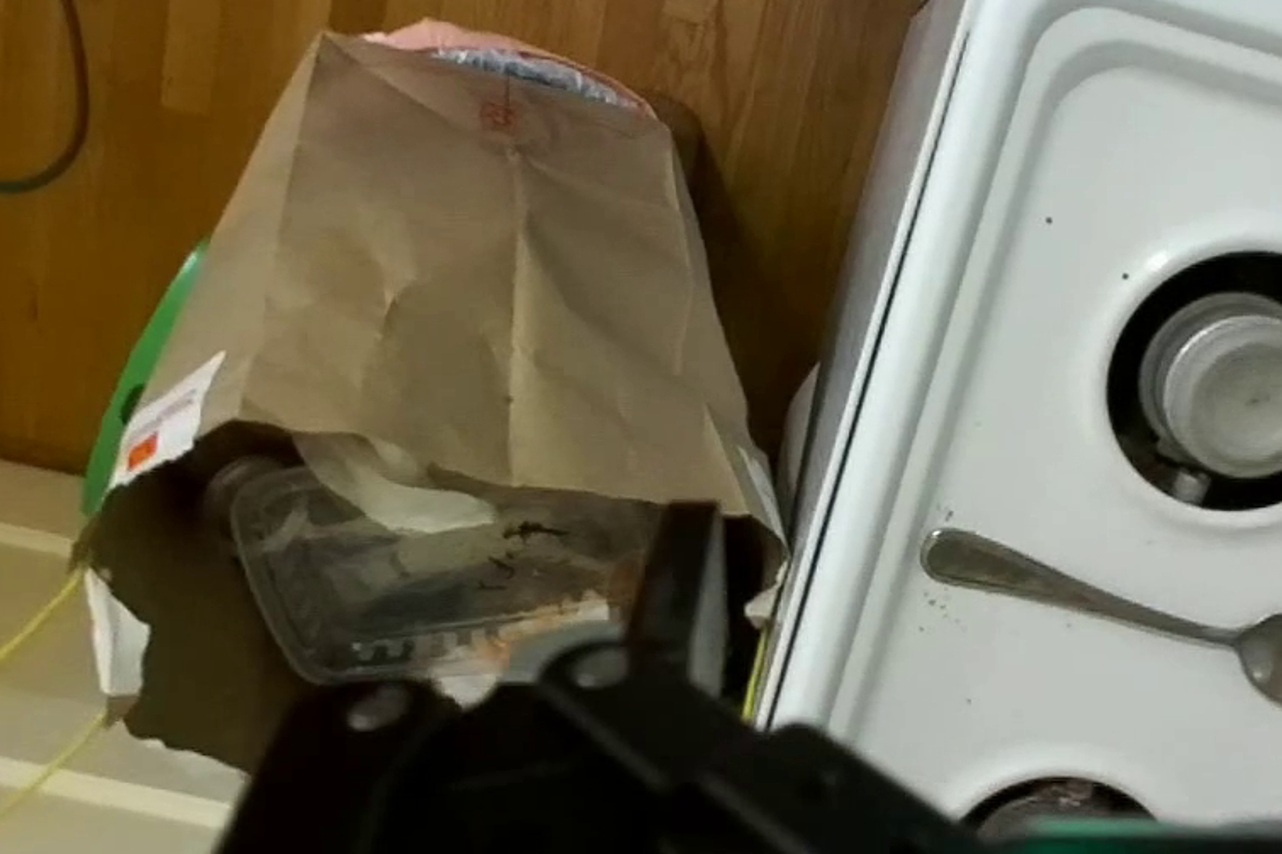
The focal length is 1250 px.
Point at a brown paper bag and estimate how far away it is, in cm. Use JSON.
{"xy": [449, 308], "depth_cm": 60.4}
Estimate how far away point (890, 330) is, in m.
0.454
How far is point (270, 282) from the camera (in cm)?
57.6
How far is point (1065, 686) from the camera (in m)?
0.506
